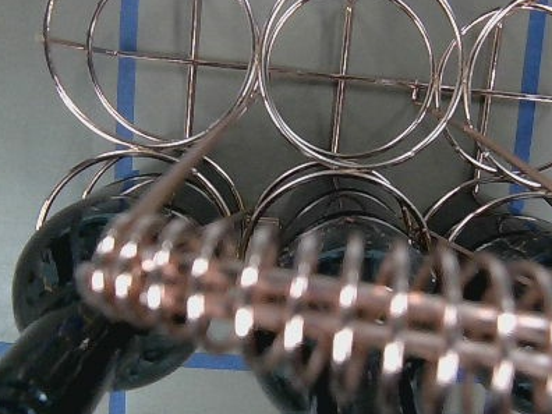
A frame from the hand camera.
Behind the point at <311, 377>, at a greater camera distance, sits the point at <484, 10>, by 200mm.
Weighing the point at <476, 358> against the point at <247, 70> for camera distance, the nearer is the point at <476, 358>.
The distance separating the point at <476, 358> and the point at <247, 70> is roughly 283mm.
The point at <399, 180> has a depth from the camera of 384mm.
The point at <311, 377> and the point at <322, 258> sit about 56mm from each other.
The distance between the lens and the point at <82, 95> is 386mm.
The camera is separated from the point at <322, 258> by 218mm.
